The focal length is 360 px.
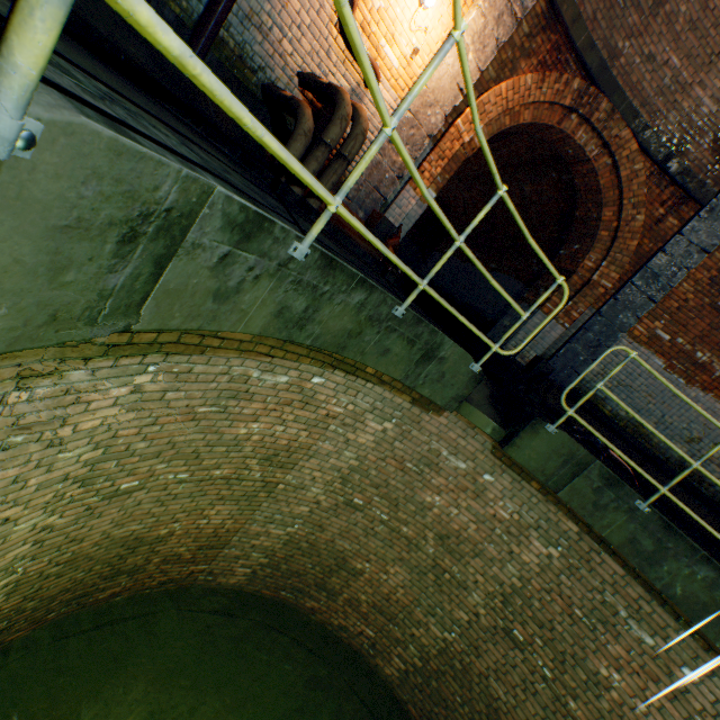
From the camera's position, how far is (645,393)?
7.32 m

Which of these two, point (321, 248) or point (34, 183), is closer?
point (34, 183)

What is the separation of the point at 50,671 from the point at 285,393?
5.05m

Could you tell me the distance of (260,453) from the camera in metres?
4.13

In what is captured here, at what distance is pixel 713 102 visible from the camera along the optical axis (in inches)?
253

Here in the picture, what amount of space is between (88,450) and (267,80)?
467 cm

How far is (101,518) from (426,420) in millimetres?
3634

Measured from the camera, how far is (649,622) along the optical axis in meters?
4.61

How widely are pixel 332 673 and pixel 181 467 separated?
543cm

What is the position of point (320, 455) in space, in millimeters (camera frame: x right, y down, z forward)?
(-514, 1222, 4629)

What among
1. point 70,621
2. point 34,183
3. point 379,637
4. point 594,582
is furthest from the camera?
point 379,637

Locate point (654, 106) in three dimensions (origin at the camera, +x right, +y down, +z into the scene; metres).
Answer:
(5.27, -4.54, 6.45)

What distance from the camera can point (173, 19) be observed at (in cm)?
357

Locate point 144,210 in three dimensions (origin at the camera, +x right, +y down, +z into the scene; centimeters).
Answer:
(-66, -45, 109)

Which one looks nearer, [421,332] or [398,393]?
[421,332]

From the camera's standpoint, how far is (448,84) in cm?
545

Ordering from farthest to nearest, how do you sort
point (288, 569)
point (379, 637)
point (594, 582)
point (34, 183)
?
point (379, 637) → point (288, 569) → point (594, 582) → point (34, 183)

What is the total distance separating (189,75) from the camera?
2.84 ft

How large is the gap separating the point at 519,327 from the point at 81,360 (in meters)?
7.75

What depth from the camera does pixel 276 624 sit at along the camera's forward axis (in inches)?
243

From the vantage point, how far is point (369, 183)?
5.84 meters

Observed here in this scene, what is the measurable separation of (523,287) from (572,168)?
3098mm

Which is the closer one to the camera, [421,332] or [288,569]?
[421,332]
